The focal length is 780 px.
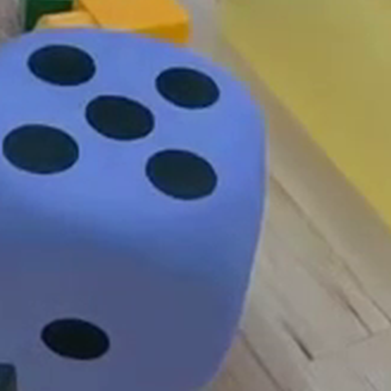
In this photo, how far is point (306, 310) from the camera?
264mm

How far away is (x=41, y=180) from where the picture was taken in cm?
17.0

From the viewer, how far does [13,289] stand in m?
0.176

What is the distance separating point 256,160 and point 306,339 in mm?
85

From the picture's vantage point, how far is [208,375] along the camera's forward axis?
0.663ft

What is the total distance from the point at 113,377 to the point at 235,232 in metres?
0.053

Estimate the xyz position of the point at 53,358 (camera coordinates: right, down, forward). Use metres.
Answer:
(-0.036, 0.042, 0.194)

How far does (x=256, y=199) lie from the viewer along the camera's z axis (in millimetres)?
187

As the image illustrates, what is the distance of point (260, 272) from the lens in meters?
0.272

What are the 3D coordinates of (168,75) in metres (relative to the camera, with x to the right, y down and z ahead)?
(-0.007, -0.031, 0.207)

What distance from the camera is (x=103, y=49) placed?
0.685 feet

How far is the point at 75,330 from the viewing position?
0.185 m

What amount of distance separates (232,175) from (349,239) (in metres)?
0.120

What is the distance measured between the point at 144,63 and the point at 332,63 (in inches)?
4.72

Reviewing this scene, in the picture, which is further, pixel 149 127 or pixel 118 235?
pixel 149 127

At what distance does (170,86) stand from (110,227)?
0.167ft

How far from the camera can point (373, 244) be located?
0.294 metres

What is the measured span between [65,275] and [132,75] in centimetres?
5.9

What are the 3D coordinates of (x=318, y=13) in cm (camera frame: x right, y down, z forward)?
(4.7, -6.9, 30.6)
